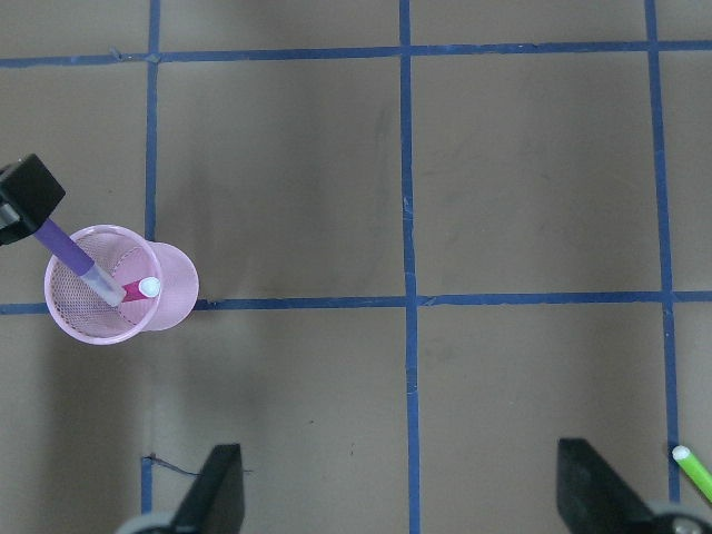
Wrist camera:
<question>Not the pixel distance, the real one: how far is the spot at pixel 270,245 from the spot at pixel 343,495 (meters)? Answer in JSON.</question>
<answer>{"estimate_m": 0.241}</answer>
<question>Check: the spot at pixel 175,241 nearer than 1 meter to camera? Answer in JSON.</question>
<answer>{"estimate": true}</answer>
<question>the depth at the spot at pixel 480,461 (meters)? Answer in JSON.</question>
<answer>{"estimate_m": 0.474}</answer>
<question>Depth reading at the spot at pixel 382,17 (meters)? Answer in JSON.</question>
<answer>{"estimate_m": 0.499}</answer>
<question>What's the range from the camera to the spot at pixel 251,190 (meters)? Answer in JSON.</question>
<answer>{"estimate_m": 0.492}</answer>
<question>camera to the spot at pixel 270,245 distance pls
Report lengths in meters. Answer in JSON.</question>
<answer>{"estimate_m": 0.489}</answer>
